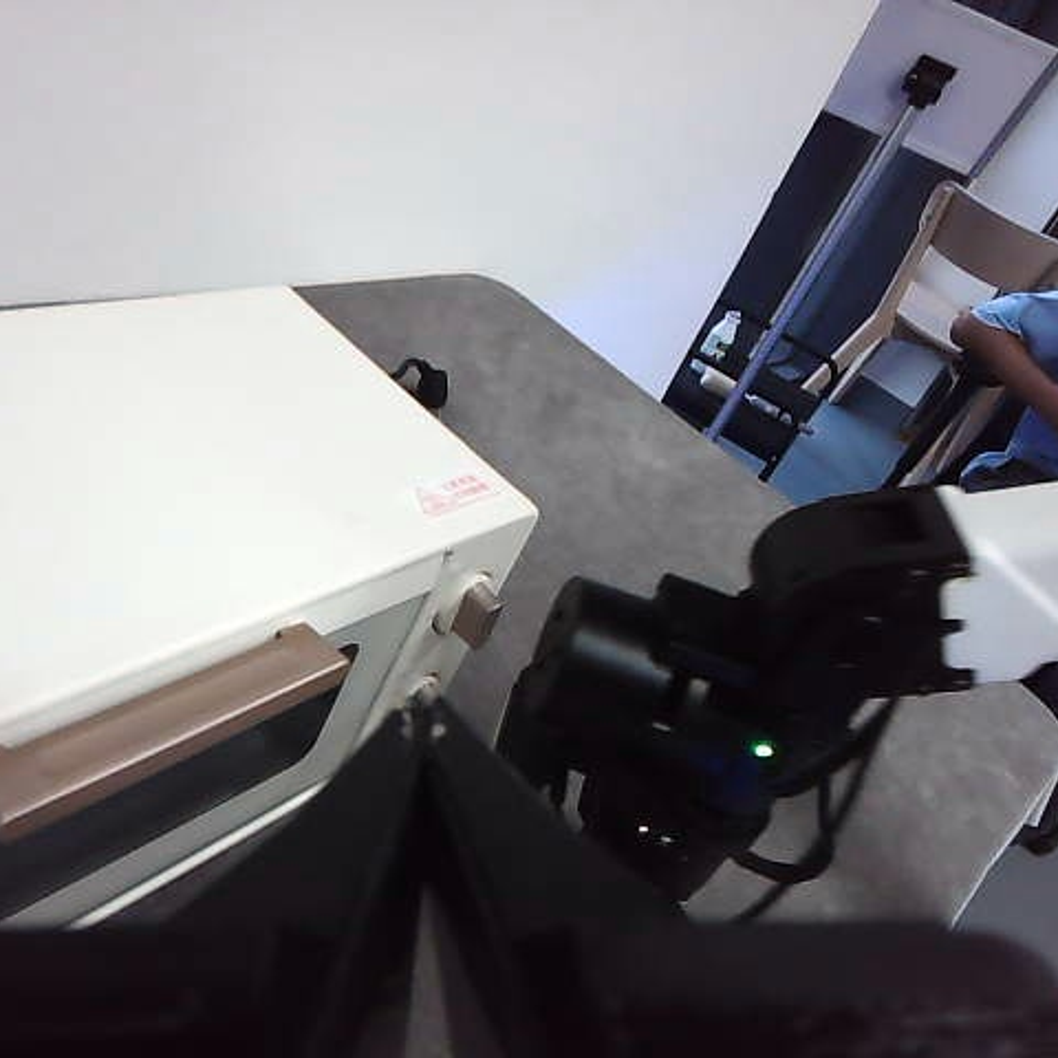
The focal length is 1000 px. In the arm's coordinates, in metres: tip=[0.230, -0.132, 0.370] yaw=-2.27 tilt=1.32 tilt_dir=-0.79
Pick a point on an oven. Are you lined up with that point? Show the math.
Oven: pixel (34, 508)
Where the gripper would land if lowered vertically: below the image
Offset right in the image ≈ -0.101 m
Offset up in the image ≈ 0.215 m
Image right, in the arm's axes = (cos(yaw), sin(yaw)) = (cos(-2.27), sin(-2.27)) = (-0.644, -0.765)
Image up, in the arm's axes = (-sin(yaw), cos(yaw)) = (0.765, -0.644)
Move = offset right · image right + offset up · image up = -0.101 · (-0.644, -0.765) + 0.215 · (0.765, -0.644) = (0.230, -0.061) m
New position = tip + move = (0.230, -0.132) + (0.230, -0.061) = (0.460, -0.193) m
Distance to move = √(0.230² + (-0.061)²) = 0.238 m
Lined up (within 0.02 m)? 0.238 ≥ 0.02, so no
